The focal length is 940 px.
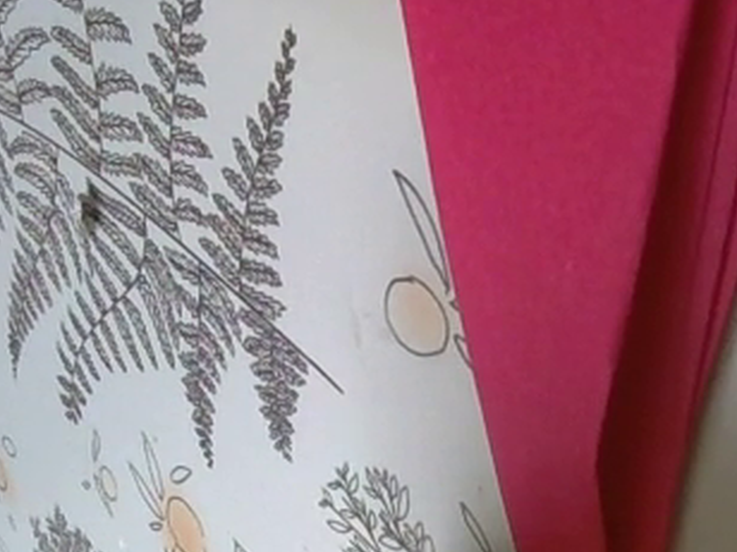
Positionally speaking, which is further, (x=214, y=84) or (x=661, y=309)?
(x=214, y=84)

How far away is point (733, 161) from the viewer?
6.0 centimetres

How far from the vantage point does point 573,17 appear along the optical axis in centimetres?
6.5

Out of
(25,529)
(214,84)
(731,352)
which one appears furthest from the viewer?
(25,529)

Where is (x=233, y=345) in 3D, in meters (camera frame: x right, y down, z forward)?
(-0.016, 0.009, 0.116)

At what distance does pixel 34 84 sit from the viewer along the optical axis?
0.141 meters

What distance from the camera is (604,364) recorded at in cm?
7.0

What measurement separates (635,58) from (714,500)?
33 millimetres

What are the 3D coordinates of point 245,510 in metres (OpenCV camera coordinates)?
(-0.016, 0.031, 0.123)

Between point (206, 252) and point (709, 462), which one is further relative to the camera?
point (206, 252)

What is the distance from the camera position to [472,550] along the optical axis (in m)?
0.091

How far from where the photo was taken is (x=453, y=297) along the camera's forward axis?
8.5 cm

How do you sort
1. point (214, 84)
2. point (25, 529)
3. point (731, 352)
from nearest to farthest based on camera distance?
1. point (731, 352)
2. point (214, 84)
3. point (25, 529)

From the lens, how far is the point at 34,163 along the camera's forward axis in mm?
148

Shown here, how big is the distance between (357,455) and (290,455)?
1.3cm

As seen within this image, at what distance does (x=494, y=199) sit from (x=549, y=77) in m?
0.011

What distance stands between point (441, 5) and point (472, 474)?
4.3 cm

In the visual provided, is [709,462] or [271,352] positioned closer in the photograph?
[709,462]

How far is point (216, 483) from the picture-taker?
12.8 cm

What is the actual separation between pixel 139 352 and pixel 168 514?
2.6 centimetres

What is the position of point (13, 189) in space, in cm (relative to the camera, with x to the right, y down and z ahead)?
(-5.9, -1.4, 15.8)

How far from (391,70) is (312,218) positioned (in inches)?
0.80

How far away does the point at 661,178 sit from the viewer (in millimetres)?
64
